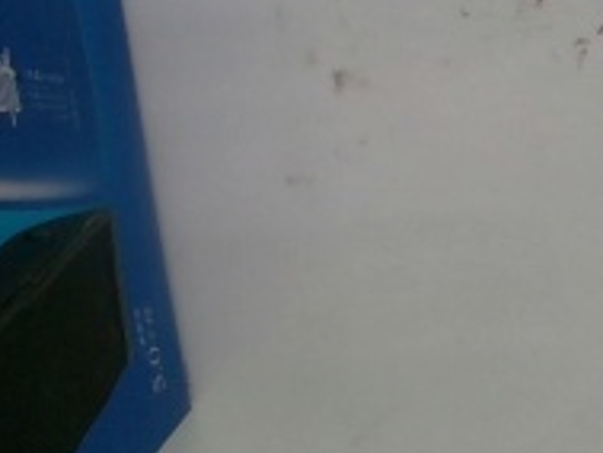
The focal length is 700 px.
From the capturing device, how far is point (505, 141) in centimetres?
25.5

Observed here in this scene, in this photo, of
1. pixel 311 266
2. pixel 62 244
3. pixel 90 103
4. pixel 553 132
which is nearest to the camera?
pixel 62 244

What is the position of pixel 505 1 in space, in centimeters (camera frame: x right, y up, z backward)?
(7.6, 8.3, -24.7)

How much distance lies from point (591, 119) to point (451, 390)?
0.387 ft

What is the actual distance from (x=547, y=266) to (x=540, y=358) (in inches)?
1.45

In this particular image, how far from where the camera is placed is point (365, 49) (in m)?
0.257

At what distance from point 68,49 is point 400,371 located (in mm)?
167

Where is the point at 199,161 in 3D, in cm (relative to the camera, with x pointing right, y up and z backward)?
(-3.9, 2.6, -27.2)

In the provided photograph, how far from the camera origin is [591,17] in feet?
0.797

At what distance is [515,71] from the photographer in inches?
9.84

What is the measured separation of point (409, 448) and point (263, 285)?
8.8 centimetres

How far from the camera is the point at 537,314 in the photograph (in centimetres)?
26.3

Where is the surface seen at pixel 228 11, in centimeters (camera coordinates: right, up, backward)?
(-2.7, 8.2, -26.2)

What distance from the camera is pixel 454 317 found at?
0.879 feet

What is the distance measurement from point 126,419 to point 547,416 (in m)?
0.158

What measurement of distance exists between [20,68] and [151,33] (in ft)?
0.289

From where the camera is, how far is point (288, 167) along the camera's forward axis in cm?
26.8

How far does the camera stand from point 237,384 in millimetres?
285

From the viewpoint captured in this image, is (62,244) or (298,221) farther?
(298,221)

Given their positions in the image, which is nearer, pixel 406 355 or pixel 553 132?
pixel 553 132

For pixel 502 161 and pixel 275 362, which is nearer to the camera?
pixel 502 161

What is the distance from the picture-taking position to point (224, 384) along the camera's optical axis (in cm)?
28.5

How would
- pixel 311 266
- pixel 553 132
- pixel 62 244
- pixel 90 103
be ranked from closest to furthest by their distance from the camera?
pixel 62 244 → pixel 90 103 → pixel 553 132 → pixel 311 266
